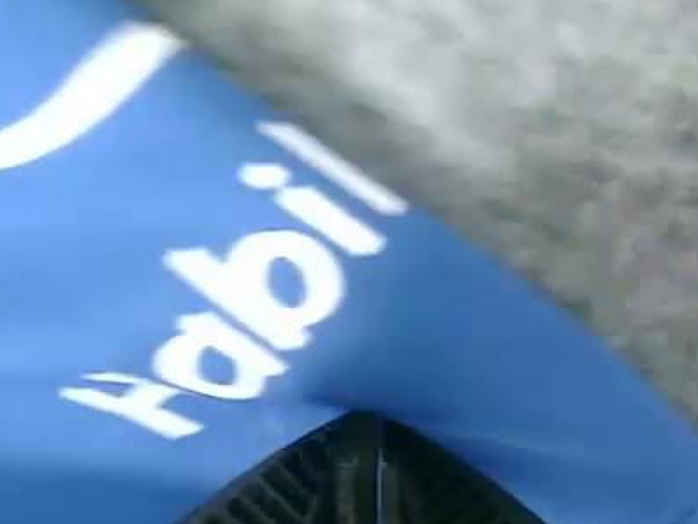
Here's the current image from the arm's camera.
1. What distance is there between the spot at pixel (442, 266) and the spot at pixel (403, 81)? Give it in centimeters.
2.6 centimeters.
2. At what distance from the camera does the spot at pixel (403, 81) appear? Give it in centimeters.
10.9 centimeters.
3. Camera-to-spot at pixel (239, 451) range? Give it in centimeters.
12.7 centimeters.
4. What's the 3D distance the spot at pixel (614, 74) to the spot at pixel (517, 305)? Give it in centimeters.
3.5 centimeters.
